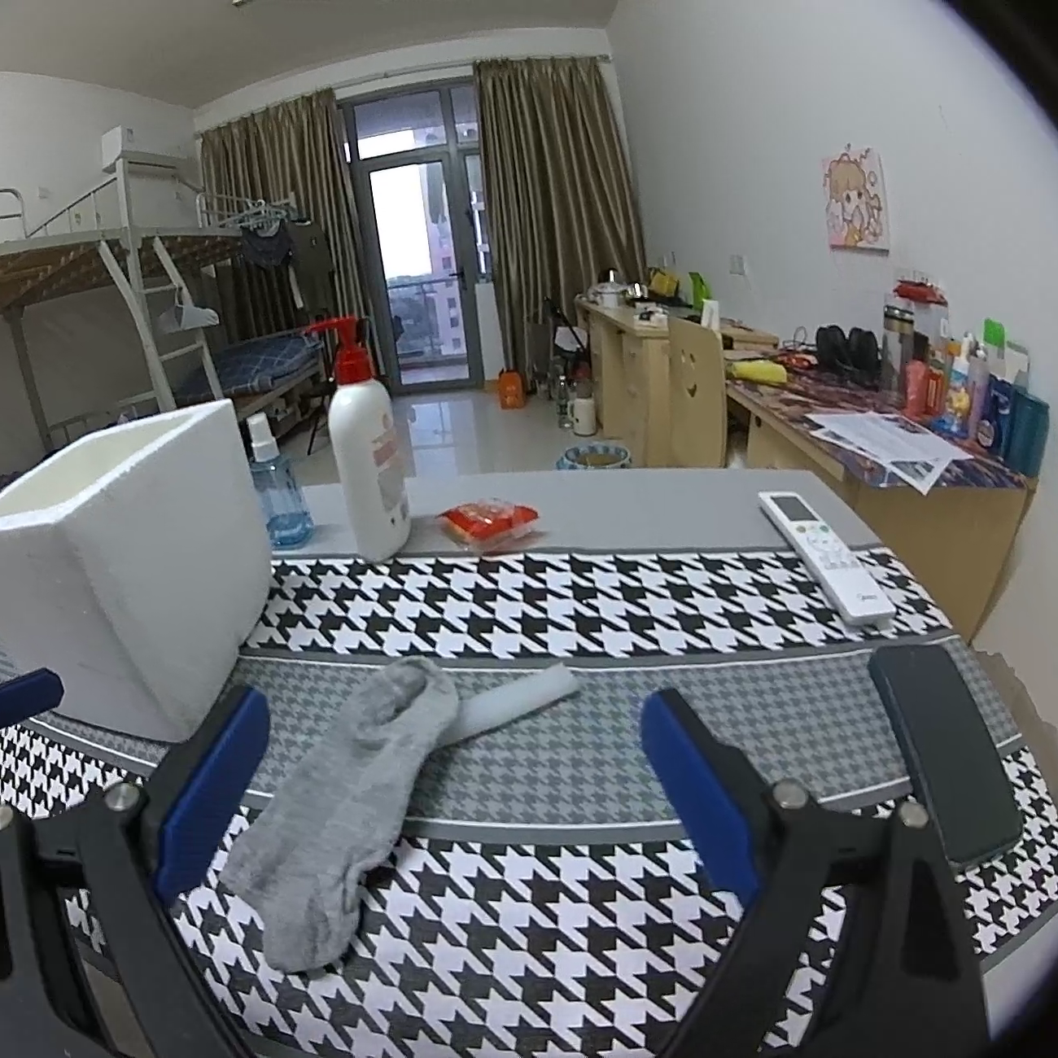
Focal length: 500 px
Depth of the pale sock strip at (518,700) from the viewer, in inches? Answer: I'd say 9.6 inches.
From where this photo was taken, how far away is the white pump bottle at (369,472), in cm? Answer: 35.2 centimeters, roughly.
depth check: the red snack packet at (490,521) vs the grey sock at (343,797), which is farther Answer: Looks like the red snack packet.
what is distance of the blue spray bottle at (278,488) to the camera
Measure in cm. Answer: Approximately 40.4 centimeters.
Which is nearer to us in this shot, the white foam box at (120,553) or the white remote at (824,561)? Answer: The white foam box is closer to the camera.
